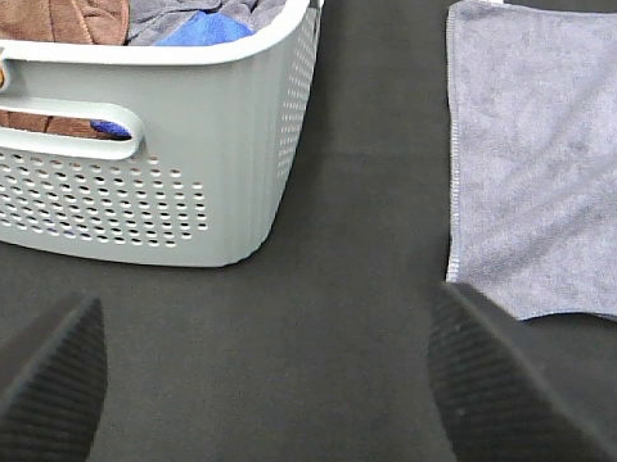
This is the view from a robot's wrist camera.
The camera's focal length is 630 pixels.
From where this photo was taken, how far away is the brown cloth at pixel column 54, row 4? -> ~47.5 centimeters
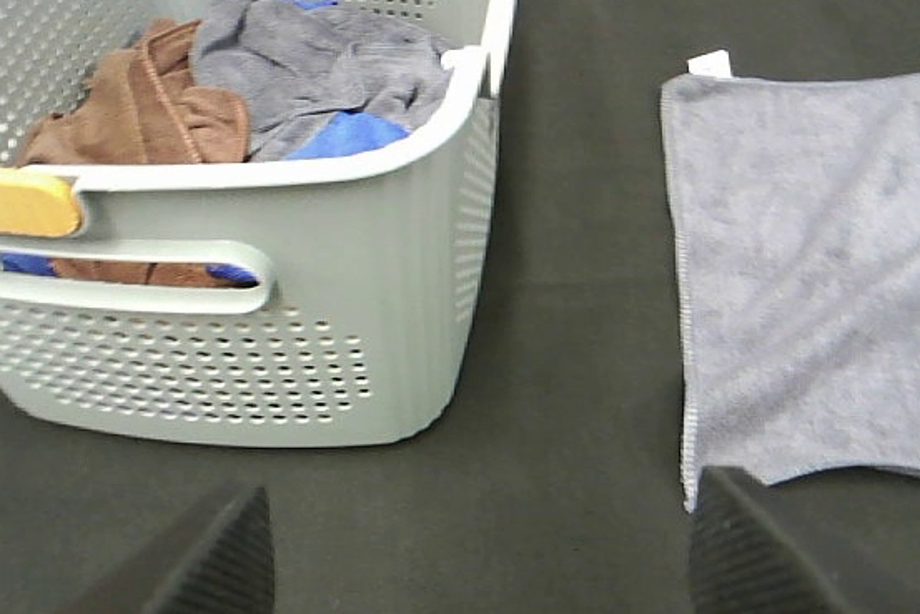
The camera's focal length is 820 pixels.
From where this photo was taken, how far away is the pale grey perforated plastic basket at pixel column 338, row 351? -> ~33.0 centimeters
